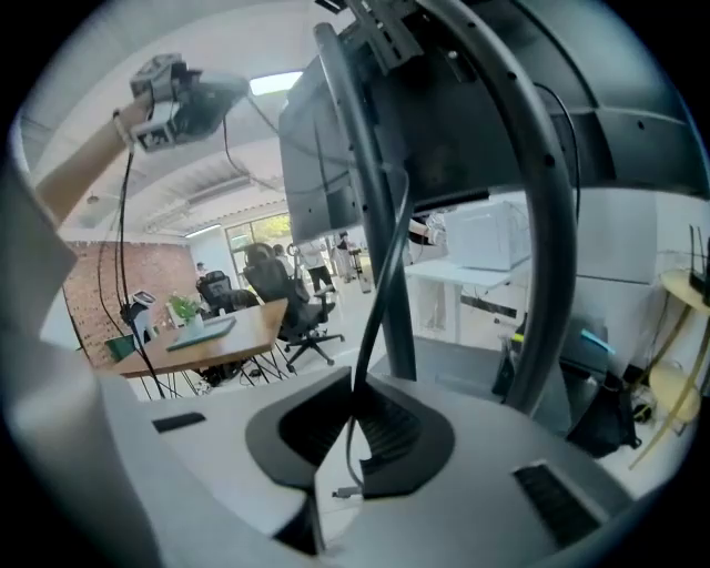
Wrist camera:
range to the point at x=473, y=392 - 277 mm
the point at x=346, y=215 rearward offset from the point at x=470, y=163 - 215 mm
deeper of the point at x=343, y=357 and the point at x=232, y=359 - the point at x=343, y=357
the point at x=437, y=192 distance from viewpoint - 227 mm
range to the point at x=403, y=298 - 243 mm
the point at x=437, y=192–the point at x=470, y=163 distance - 66 mm
